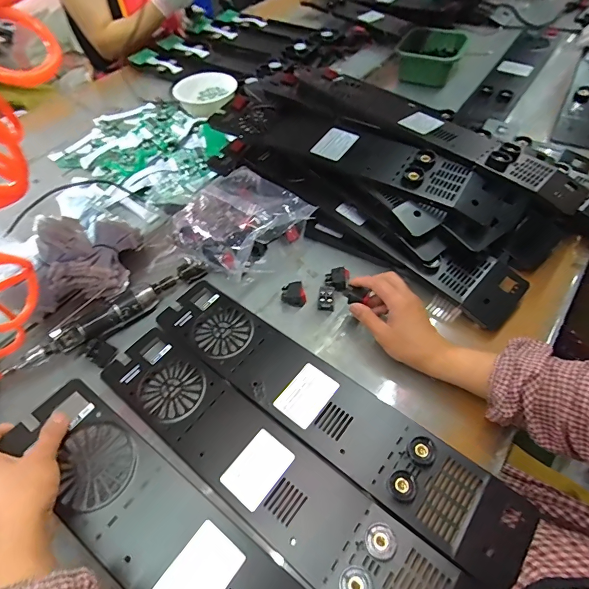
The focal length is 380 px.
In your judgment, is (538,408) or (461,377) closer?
(538,408)

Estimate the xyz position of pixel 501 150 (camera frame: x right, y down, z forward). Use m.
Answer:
(0.303, -0.211, 0.565)

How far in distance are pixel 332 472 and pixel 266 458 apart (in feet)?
0.24

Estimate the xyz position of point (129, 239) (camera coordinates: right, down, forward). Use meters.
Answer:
(-0.272, -0.090, 0.633)

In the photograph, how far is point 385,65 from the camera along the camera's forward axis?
3.550 ft

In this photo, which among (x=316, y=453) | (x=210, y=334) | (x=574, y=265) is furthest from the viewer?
(x=574, y=265)

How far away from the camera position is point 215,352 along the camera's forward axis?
0.51m

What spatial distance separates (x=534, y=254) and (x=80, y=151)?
901mm

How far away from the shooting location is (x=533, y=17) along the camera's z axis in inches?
43.61

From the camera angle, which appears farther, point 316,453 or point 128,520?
point 316,453

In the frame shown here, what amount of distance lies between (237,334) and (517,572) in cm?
39.3

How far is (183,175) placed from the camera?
745mm

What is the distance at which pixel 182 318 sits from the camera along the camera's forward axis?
0.55 m

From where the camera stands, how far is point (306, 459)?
0.43 m

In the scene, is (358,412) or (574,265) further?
(574,265)

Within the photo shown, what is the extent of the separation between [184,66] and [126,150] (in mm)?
470

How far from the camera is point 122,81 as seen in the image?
41.53 inches

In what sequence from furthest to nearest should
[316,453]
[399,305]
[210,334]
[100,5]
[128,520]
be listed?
[100,5] → [210,334] → [399,305] → [316,453] → [128,520]

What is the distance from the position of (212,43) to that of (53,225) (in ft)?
2.96

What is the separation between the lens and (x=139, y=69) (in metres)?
1.07

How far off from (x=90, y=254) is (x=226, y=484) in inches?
15.70

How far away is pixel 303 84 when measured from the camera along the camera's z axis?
684 millimetres

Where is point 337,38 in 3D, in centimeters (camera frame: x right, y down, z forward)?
(12.2, -72.9, 109.7)
